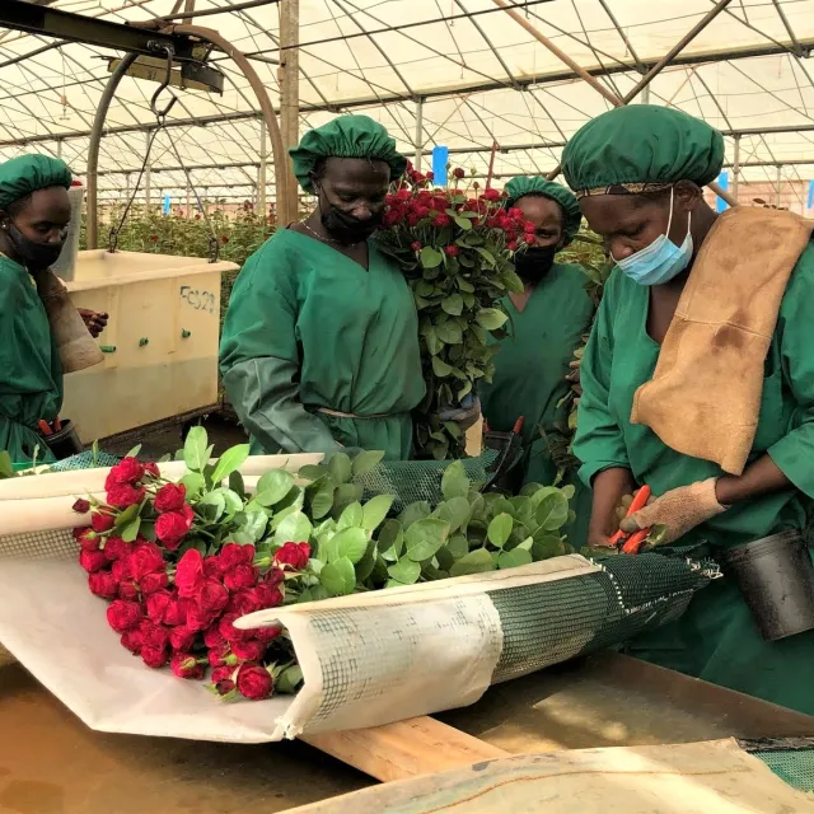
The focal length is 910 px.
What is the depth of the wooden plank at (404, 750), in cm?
112.4
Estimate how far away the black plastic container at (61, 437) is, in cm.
320.1
